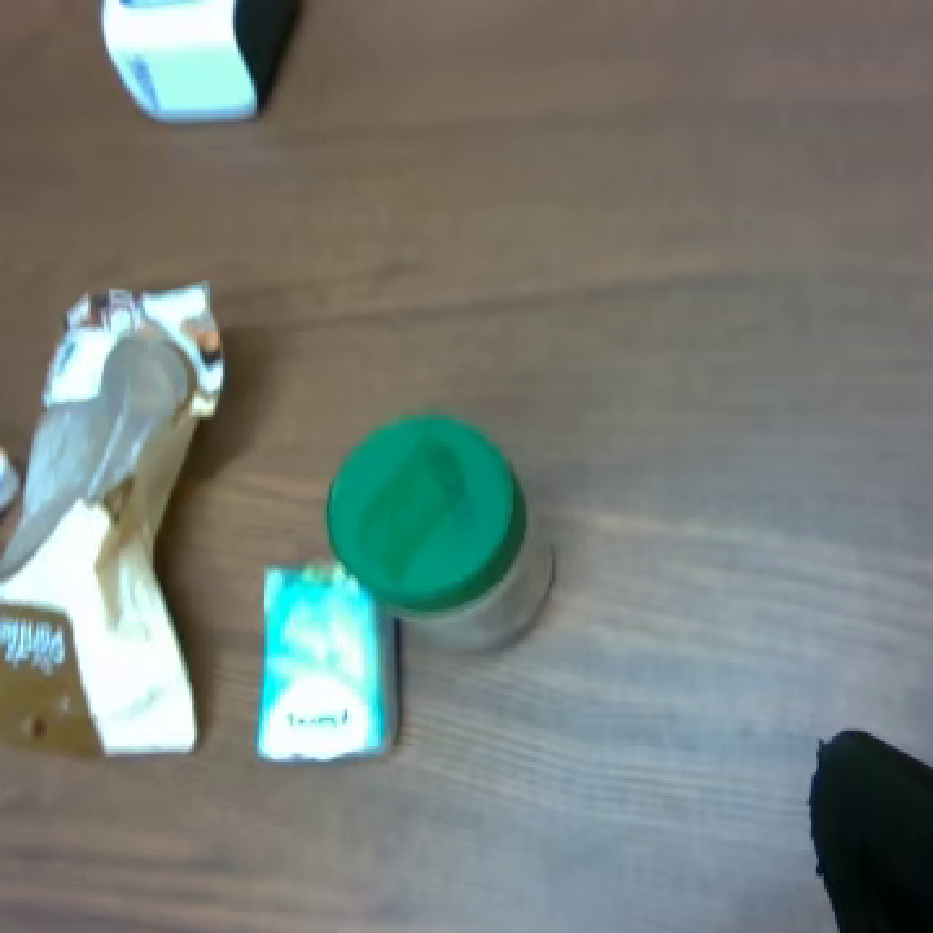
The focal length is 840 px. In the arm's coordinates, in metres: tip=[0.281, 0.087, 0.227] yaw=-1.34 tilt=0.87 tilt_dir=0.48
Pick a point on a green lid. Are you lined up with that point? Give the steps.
Green lid: pixel (423, 496)
Spot straight below the gripper: (599, 804)
Gap right in the picture ≈ -0.043 m
Gap up in the picture ≈ 0.093 m
Picture right, in the arm's axes = (cos(yaw), sin(yaw)) = (cos(-1.34), sin(-1.34)) = (0.229, -0.973)
Picture up, in the arm's axes = (-sin(yaw), cos(yaw)) = (0.973, 0.229)
Move = gap right * picture right + gap up * picture up = -0.043 * (0.229, -0.973) + 0.093 * (0.973, 0.229) = (0.081, 0.063) m
New position = tip + move = (0.281, 0.087) + (0.081, 0.063) = (0.362, 0.150) m
Distance to move = sqrt(0.081^2 + 0.063^2) = 0.103 m
Lined up (within 0.02 m)? 0.103 >= 0.02, so no
